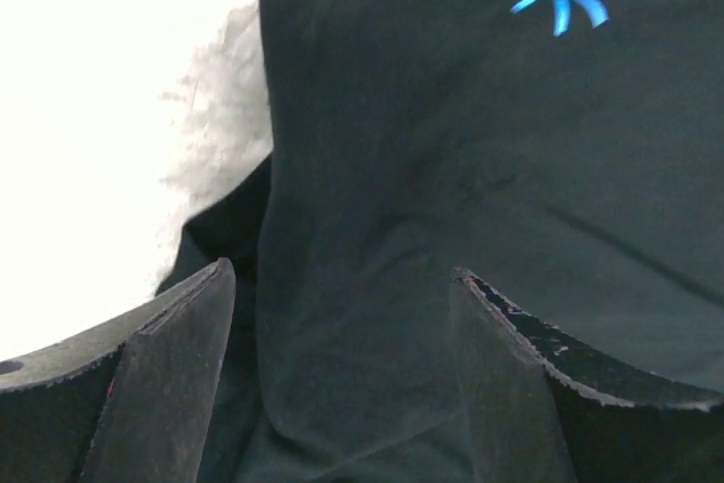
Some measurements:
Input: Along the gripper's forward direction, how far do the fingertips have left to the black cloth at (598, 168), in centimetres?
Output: 10.0 centimetres.
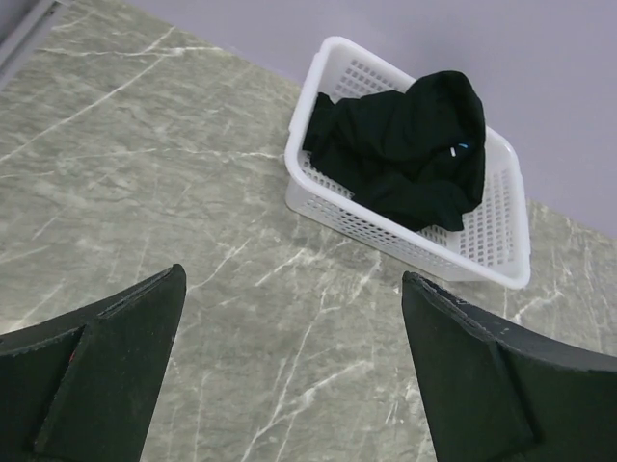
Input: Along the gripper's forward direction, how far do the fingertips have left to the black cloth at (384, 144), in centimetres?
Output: 31.6 centimetres.
